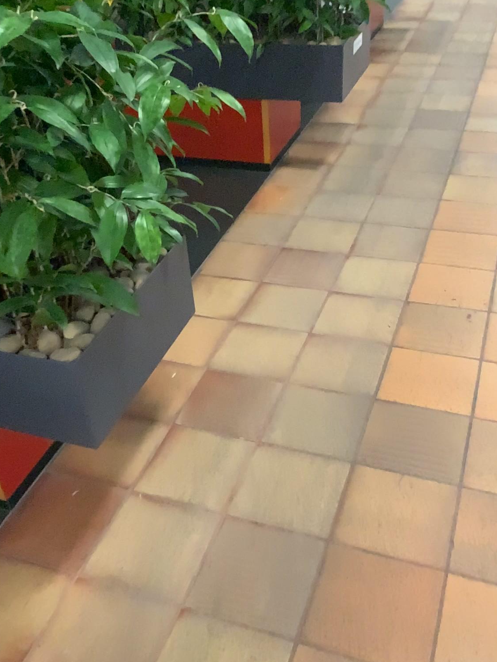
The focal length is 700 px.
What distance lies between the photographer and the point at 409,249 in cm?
257

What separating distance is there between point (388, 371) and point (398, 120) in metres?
2.00

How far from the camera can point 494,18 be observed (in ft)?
16.5

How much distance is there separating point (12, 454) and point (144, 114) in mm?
911

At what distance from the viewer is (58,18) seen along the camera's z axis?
3.33ft

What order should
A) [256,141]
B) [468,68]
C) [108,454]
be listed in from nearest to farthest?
1. [108,454]
2. [256,141]
3. [468,68]

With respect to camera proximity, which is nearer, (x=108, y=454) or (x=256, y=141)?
(x=108, y=454)

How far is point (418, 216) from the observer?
2771 mm

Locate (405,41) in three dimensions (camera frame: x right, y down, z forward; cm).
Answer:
(103, -190, 470)

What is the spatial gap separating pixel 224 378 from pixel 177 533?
1.81 ft

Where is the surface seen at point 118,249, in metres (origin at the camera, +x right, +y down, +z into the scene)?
(-0.21, -0.13, 1.12)

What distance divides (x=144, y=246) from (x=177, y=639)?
821mm

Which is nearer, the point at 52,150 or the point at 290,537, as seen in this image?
the point at 52,150

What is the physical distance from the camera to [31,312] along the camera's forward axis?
4.20 feet

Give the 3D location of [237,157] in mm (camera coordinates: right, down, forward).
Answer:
(-52, -784, 3204)

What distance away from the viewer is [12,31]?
3.15 feet

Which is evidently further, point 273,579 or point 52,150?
point 273,579

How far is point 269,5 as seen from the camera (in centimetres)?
269

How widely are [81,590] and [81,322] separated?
591 millimetres

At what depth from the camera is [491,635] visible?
53.4 inches

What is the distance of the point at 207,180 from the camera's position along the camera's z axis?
10.2ft

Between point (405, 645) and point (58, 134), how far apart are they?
3.76 feet

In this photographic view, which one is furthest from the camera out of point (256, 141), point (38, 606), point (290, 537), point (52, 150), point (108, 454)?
point (256, 141)
